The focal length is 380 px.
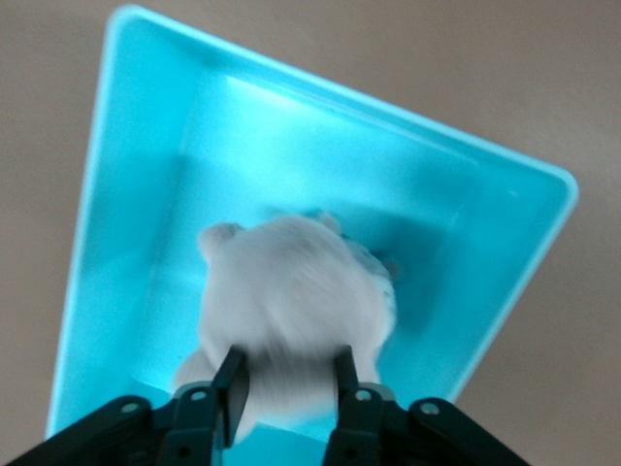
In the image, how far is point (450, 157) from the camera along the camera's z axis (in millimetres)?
285

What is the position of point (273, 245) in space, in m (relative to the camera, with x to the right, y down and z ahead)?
(-0.017, 0.003, 0.163)

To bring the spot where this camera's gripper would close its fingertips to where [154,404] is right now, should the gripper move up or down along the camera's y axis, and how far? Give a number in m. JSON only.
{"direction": "down", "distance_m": 0.095}

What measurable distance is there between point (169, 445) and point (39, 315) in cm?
34.1

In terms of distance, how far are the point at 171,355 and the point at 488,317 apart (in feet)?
0.922

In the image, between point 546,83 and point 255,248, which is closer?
point 255,248

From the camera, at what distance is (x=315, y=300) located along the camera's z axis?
0.499 ft

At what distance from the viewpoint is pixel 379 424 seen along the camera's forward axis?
0.105 metres

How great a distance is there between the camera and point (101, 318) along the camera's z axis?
0.871 ft

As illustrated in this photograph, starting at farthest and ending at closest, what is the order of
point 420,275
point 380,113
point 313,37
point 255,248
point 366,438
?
point 420,275 → point 313,37 → point 380,113 → point 255,248 → point 366,438

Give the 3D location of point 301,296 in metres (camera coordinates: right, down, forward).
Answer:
(-0.005, 0.024, 0.152)

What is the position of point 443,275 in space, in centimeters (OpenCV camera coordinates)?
(10.3, 3.0, 29.6)

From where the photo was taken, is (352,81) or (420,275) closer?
(352,81)

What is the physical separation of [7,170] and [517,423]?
50.9 centimetres

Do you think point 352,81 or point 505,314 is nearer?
point 505,314

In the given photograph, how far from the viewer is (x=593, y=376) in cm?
34.0

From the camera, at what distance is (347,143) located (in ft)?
0.935

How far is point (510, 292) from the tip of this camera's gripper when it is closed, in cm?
13.2

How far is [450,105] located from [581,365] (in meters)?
0.263

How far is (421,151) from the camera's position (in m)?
0.284

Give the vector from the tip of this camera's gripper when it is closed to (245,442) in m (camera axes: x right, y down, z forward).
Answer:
(-0.054, 0.130, 0.185)

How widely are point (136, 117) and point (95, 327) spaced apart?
149 mm

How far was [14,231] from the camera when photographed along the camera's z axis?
1.057ft

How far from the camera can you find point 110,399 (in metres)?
0.332

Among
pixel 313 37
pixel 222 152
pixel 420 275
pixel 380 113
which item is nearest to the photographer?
pixel 380 113

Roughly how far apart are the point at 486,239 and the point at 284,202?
0.151 metres

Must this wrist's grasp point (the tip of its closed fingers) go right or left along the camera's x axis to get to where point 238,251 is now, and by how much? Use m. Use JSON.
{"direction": "left", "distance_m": 0.022}
